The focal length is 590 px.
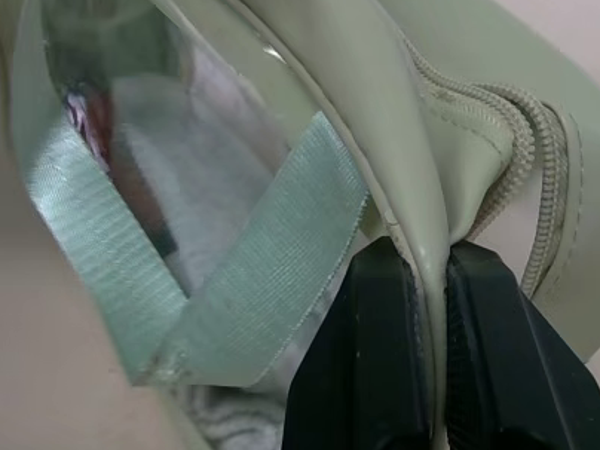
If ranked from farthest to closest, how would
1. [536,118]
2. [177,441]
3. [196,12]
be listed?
[177,441], [196,12], [536,118]

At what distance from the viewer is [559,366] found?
0.07m

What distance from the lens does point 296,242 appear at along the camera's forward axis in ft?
0.33

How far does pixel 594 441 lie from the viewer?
59 mm

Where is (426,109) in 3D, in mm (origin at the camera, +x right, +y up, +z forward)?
(22, 20, 100)

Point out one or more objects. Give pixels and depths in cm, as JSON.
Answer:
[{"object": "zip", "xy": [550, 192], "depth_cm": 9.6}]

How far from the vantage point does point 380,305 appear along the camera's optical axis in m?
0.07

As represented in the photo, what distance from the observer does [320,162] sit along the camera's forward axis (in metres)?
0.10

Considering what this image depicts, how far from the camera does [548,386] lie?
0.208ft

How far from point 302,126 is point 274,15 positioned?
0.02 m

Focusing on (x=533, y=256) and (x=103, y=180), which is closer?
(x=533, y=256)

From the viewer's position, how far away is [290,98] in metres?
0.11

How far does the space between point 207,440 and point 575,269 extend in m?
0.14

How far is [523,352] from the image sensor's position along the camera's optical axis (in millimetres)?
66

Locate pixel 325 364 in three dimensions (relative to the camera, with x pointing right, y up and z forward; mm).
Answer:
(3, -16, 70)

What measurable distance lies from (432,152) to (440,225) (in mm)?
18

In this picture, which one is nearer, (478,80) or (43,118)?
(478,80)
